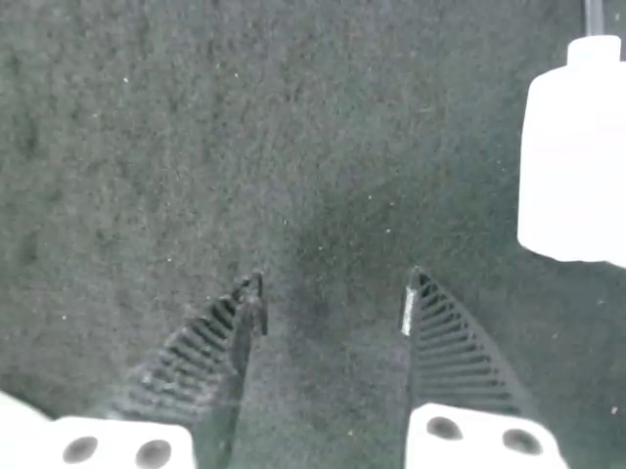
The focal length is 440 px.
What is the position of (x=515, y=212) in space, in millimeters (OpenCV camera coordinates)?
(61, -4, 130)

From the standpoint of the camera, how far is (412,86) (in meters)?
0.125

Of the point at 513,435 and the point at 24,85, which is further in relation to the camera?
the point at 24,85

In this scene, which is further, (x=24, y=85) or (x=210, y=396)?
(x=24, y=85)

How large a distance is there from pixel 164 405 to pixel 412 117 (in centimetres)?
9.6

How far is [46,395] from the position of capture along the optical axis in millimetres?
146

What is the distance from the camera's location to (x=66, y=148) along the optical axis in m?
0.132

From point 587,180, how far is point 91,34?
138mm

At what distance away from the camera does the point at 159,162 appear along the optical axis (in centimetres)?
13.2

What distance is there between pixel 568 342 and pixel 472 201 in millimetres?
53

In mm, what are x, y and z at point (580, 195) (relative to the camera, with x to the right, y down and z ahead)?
(68, -8, 111)

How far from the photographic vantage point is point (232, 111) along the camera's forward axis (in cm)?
12.8

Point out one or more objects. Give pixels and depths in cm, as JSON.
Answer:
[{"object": "white block", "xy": [575, 147], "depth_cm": 11.1}]

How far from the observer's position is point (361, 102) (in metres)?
0.126

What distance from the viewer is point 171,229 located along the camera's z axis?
135mm

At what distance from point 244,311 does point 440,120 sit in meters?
0.076

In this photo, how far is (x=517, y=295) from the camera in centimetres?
13.4
